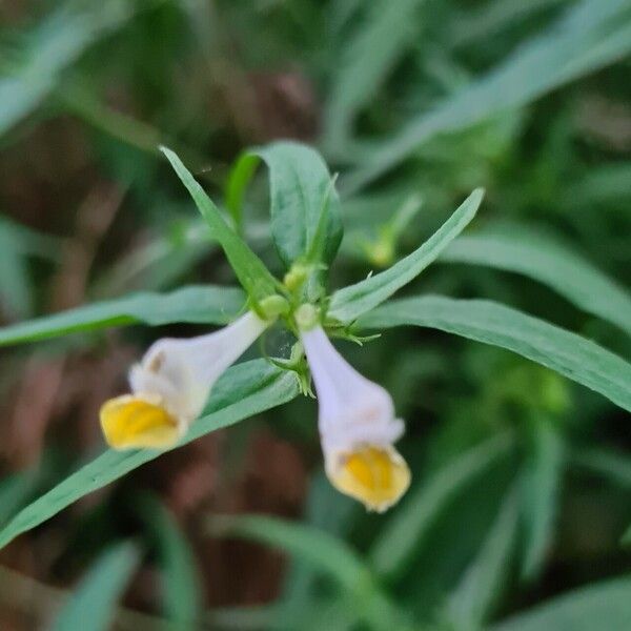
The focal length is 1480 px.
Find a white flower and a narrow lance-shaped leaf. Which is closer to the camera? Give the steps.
White flower: at (355, 427), depth ≈ 10.5 cm
Narrow lance-shaped leaf: at (541, 494), depth ≈ 18.3 cm
Comparison: 10.5 < 18.3
Answer: white flower
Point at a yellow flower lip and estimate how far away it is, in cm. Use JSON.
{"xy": [371, 476], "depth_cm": 10.5}
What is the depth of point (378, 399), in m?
0.106
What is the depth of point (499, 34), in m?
0.231
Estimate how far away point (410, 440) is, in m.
0.228
